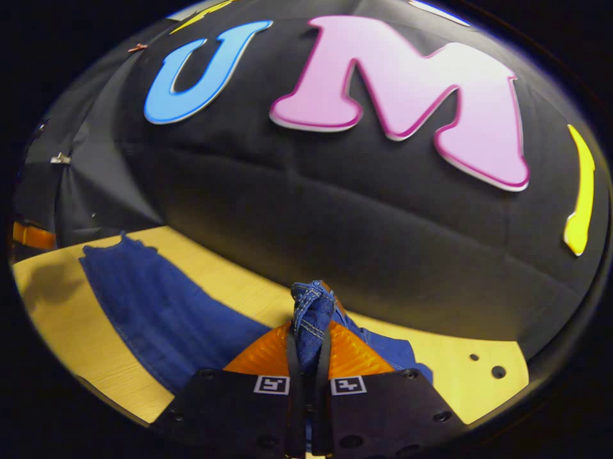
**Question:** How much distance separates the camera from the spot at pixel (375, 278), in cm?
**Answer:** around 45.9 centimeters

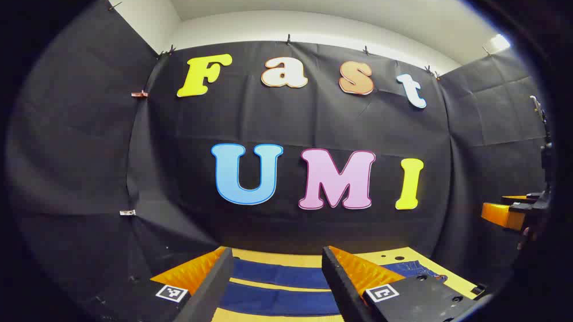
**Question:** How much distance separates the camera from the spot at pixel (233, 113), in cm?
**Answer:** around 82.8 centimeters

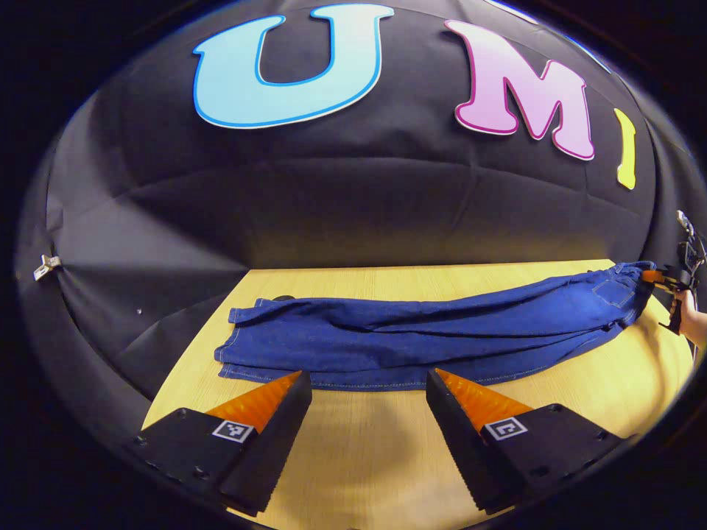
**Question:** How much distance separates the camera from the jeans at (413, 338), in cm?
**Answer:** around 31.4 centimeters

